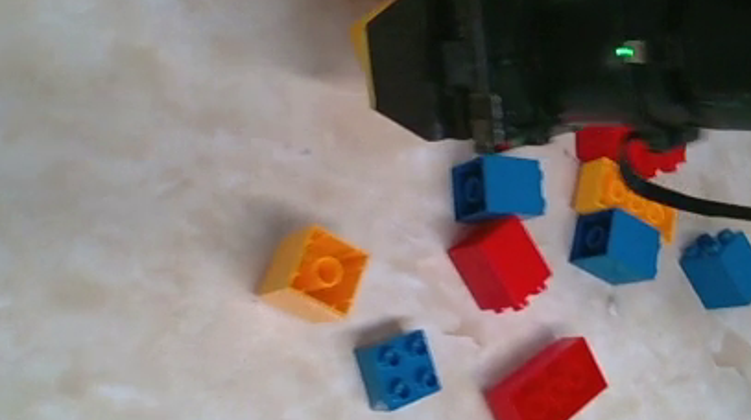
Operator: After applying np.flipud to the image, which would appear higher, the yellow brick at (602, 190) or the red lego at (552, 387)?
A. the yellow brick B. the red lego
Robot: B
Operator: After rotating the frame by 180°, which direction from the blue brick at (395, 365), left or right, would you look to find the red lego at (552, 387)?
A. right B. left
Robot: B
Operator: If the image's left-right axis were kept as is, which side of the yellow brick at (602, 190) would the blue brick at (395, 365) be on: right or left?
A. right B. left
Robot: B
